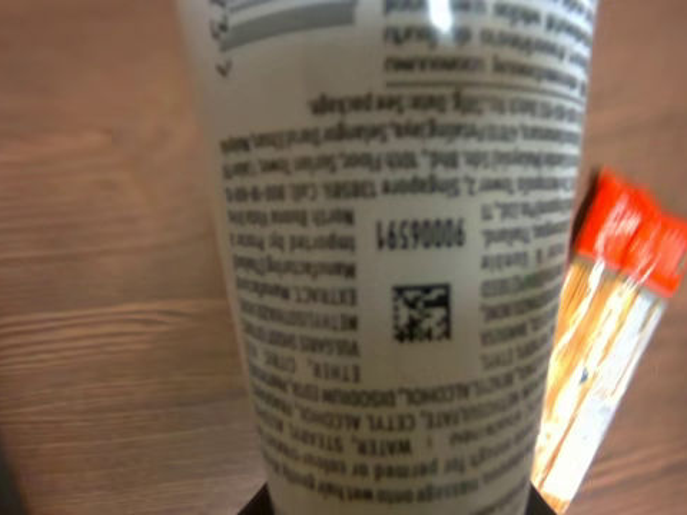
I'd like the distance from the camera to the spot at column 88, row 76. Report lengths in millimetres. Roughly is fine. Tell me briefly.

The depth of the spot at column 88, row 76 is 333 millimeters.

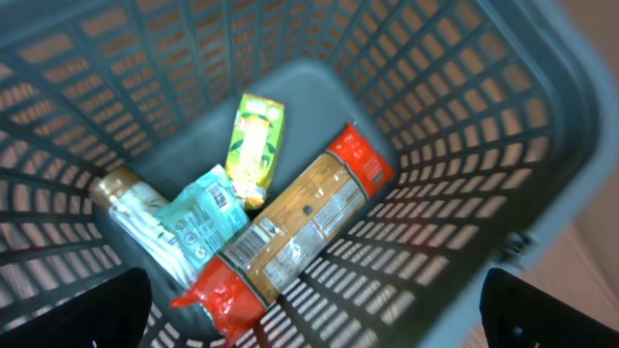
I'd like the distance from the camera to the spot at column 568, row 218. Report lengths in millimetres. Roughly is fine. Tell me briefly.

The depth of the spot at column 568, row 218 is 202 millimeters.

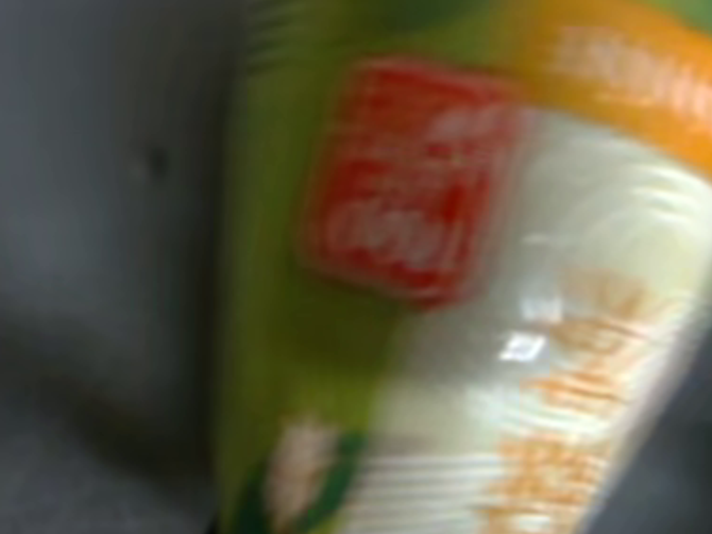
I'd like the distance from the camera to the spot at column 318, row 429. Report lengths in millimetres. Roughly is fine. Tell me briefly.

The depth of the spot at column 318, row 429 is 63 millimeters.

